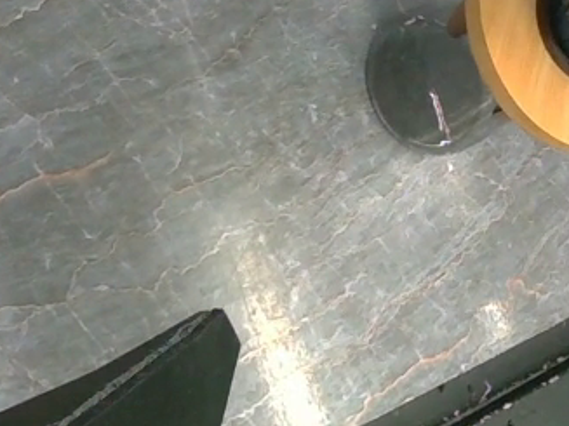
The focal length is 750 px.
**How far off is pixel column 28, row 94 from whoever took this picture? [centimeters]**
38.3 cm

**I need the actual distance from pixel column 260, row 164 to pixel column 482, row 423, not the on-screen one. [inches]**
8.3 in

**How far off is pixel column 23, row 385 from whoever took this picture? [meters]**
0.375 m

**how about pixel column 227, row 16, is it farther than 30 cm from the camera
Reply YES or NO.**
YES

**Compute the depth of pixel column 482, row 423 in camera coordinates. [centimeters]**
45.6 cm

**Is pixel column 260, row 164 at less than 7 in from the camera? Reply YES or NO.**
NO

